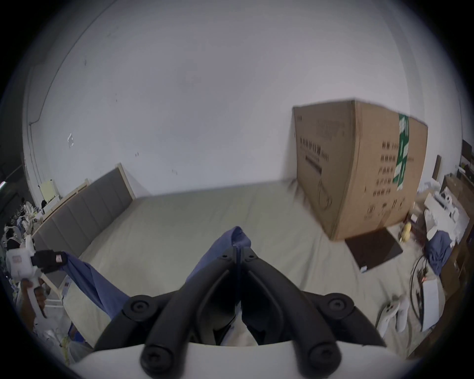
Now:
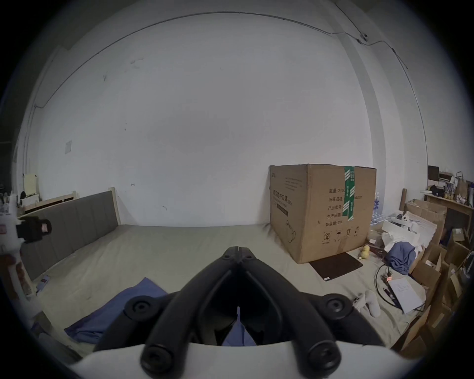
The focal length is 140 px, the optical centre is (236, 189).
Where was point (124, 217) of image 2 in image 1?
[136, 190]
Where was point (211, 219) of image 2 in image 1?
[228, 178]
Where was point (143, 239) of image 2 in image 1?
[155, 211]
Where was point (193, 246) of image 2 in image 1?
[206, 215]
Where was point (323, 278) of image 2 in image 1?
[359, 268]
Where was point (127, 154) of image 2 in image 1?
[124, 124]
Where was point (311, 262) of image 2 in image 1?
[347, 240]
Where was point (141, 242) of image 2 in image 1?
[151, 216]
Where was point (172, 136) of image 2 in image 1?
[167, 91]
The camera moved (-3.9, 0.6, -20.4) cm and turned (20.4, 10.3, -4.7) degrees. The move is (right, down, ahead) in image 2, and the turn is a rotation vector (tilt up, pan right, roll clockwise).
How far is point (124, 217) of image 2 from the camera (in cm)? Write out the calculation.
In image 1: (136, 190)
Lens distortion: too large to triangulate
Depth ~ 111.1 cm
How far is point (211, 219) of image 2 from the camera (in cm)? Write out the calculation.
In image 1: (228, 178)
Lens distortion: small
With the camera's turn undone = (228, 178) rotated by (-20.4, -10.3, 4.7) degrees = (200, 228)
Disparity in x = 200 - 211 = -11 px
Pixels from centre = 200 - 236 = -36 px
Depth = (focal length * move right - pixels from centre * move ahead) / disparity = (140 * (-3.9) - (-36) * (-20.4)) / (-11) = (-546 - 734.4) / (-11) = -1280.4 / (-11) = 116.4 cm
